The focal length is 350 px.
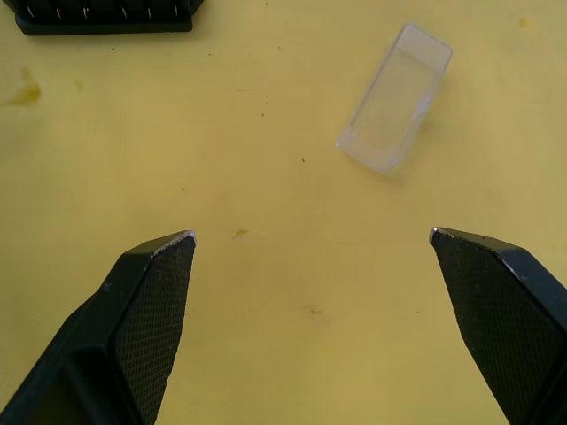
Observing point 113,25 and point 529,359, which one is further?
point 113,25

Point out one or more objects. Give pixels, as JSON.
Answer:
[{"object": "clear cover", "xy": [396, 98]}]

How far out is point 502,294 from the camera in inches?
2.79

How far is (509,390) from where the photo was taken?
69 millimetres

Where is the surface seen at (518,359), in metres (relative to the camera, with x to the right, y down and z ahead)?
(0.046, 0.030, 0.067)

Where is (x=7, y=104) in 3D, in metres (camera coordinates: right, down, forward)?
(-0.148, -0.057, 0.181)

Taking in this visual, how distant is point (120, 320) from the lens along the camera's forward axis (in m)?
0.059

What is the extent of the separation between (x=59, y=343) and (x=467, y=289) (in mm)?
88

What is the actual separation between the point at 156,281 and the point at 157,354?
0.051 feet

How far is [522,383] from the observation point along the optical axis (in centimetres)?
6.6

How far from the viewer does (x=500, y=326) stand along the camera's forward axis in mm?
72

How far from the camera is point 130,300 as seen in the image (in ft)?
0.206

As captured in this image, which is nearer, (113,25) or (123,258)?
(123,258)

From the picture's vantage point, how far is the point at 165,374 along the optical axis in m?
0.078

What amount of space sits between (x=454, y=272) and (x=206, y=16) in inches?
8.21

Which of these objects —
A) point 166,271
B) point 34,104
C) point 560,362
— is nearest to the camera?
point 560,362

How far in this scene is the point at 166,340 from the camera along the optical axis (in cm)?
7.9
